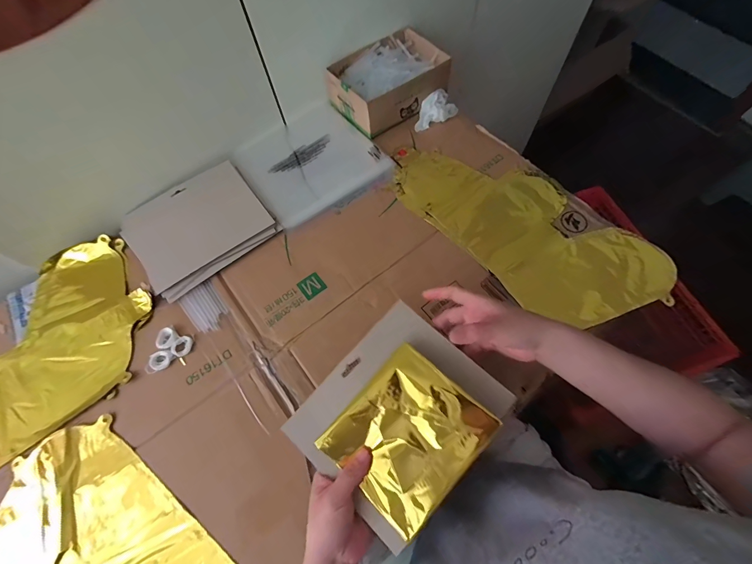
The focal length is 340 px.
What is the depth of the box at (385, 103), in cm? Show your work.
Endpoints: (336, 110), (444, 52)
True size ≈ 21.9 cm
Apparent size = √((444 - 336)² + (110 - 52)²) = 123 px
Depth = focal length × true size / apparent size = 340 × 21.9 / 123 = 60.5 cm
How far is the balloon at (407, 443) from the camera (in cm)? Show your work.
Endpoints: (459, 386), (365, 497)
True size ≈ 14.8 cm
Apparent size = √((459 - 365)² + (497 - 386)²) = 145 px
Depth = focal length × true size / apparent size = 340 × 14.8 / 145 = 34.7 cm
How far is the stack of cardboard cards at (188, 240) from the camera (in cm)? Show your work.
Endpoints: (141, 264), (252, 191)
True size ≈ 20.6 cm
Apparent size = √((252 - 141)² + (264 - 191)²) = 133 px
Depth = focal length × true size / apparent size = 340 × 20.6 / 133 = 52.7 cm
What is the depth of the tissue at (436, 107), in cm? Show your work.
Endpoints: (414, 129), (457, 106)
True size ≈ 8.5 cm
Apparent size = √((457 - 414)² + (129 - 106)²) = 49 px
Depth = focal length × true size / apparent size = 340 × 8.5 / 49 = 59.0 cm
